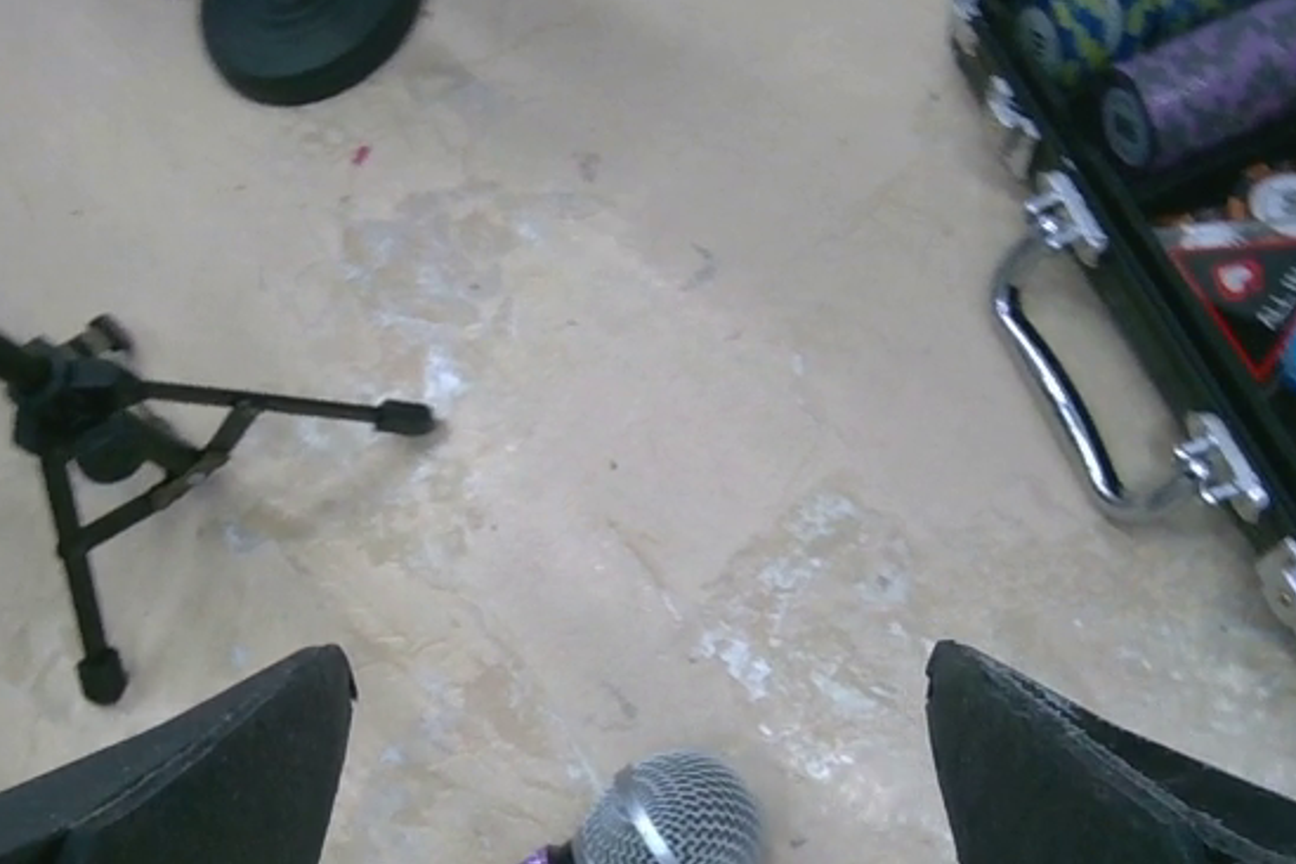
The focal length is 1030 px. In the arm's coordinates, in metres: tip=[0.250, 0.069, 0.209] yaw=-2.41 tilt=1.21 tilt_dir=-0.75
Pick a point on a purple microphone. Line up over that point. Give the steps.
Purple microphone: pixel (662, 860)
Going straight down, the gripper lands at: (757, 839)
Offset right in the image ≈ -0.026 m
Offset up in the image ≈ -0.006 m
Image right, in the arm's axes = (cos(yaw), sin(yaw)) = (cos(-2.41), sin(-2.41)) = (-0.744, -0.668)
Image up, in the arm's axes = (-sin(yaw), cos(yaw)) = (0.668, -0.744)
Move = offset right * image right + offset up * image up = -0.026 * (-0.744, -0.668) + (-0.006) * (0.668, -0.744) = (0.015, 0.022) m
Target = tip + move = (0.250, 0.069) + (0.015, 0.022) = (0.265, 0.091) m
Length of the move = sqrt(0.015^2 + 0.022^2) = 0.027 m
Lined up to begin with (within 0.02 m)? 0.027 >= 0.02, so no
